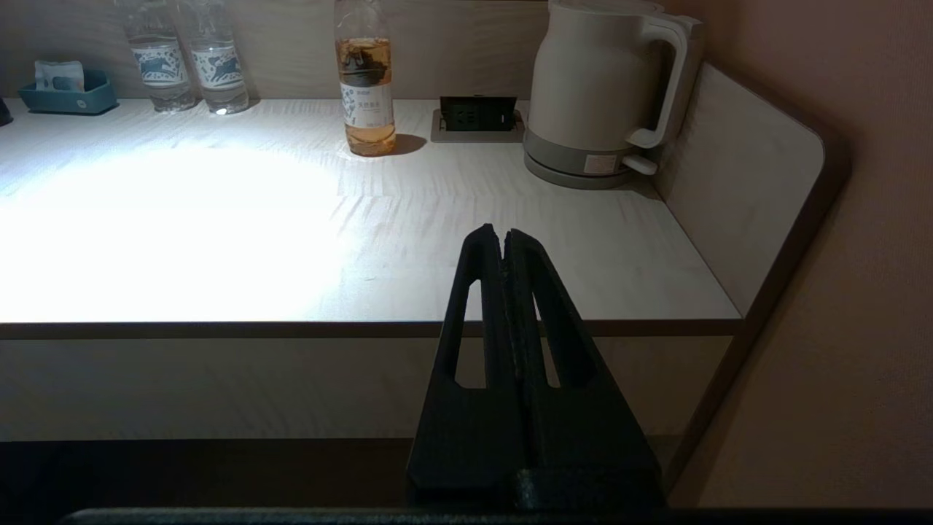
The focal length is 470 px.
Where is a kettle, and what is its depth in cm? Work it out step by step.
Location: (598, 63)
Opposite edges: (534, 76), (684, 112)
Apparent size = sqrt((684 - 534)**2 + (112 - 76)**2) = 154 px
Physical size ~ 16.9 cm
Distance = focal length * physical size / apparent size = 470 * 16.9 / 154 = 51.6 cm
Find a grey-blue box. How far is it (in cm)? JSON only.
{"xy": [89, 103], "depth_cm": 70.8}
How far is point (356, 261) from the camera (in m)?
0.443
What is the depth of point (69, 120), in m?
0.703
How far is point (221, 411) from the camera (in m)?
0.437
